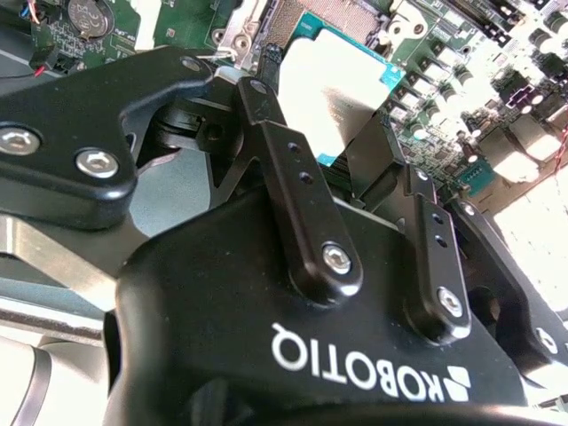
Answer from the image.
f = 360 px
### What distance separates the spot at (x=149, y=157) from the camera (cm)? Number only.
9.3

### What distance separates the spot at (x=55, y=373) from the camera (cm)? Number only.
27.1

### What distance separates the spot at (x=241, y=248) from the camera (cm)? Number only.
6.2

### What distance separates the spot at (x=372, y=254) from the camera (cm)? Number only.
7.7

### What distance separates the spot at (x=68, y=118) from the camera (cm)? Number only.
6.3

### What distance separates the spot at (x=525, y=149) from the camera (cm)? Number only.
21.6

